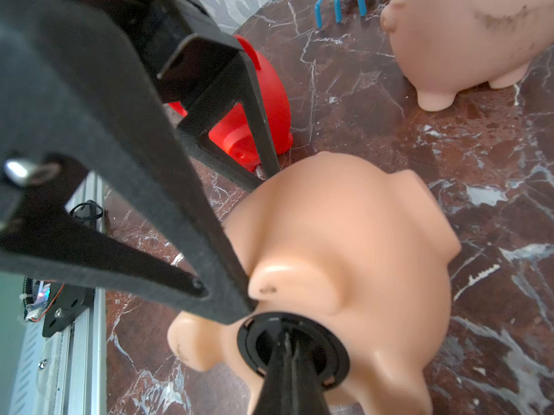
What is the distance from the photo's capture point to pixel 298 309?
77 mm

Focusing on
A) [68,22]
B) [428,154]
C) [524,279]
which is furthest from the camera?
[428,154]

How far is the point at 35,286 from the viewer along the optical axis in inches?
14.11

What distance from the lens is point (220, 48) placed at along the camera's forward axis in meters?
0.11

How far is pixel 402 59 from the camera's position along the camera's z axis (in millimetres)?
180

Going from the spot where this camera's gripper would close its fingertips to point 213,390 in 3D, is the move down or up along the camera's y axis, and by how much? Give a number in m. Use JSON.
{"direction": "down", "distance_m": 0.076}

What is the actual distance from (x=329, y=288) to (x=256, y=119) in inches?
4.05

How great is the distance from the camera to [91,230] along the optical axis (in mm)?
75

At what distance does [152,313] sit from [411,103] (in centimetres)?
31.5

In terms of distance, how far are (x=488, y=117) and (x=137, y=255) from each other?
0.24 metres

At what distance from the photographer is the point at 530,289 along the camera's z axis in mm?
119

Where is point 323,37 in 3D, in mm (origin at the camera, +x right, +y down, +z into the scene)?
(67, -229, 335)

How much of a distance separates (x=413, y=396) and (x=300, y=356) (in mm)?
41

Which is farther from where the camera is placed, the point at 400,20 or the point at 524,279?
the point at 400,20

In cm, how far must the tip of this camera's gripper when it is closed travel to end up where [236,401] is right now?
10.8

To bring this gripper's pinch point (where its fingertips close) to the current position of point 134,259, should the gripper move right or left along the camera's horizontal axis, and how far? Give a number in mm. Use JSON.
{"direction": "left", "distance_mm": 49}

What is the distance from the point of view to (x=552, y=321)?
11.1 centimetres

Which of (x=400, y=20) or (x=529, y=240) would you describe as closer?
(x=529, y=240)

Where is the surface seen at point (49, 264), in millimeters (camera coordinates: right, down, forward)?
(-59, 14, 64)

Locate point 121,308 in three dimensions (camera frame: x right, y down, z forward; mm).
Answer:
(-171, 104, 266)

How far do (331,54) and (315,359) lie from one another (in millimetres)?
332

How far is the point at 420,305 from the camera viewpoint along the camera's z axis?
3.03 inches

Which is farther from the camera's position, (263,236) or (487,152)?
(487,152)

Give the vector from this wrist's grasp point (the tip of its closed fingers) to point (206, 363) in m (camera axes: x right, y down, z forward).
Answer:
(-0.035, 0.009, 0.004)

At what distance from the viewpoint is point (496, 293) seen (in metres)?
0.12

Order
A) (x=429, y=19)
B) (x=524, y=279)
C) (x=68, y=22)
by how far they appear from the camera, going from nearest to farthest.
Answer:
(x=68, y=22)
(x=524, y=279)
(x=429, y=19)

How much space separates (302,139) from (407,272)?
203mm
